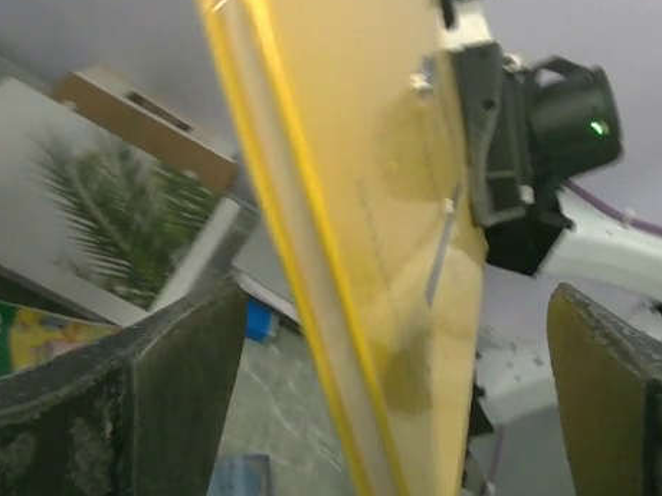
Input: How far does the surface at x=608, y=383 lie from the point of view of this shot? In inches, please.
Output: 3.5 inches
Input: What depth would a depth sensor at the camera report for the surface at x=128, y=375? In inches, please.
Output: 3.6 inches
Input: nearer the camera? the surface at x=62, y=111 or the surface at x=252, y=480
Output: The surface at x=252, y=480
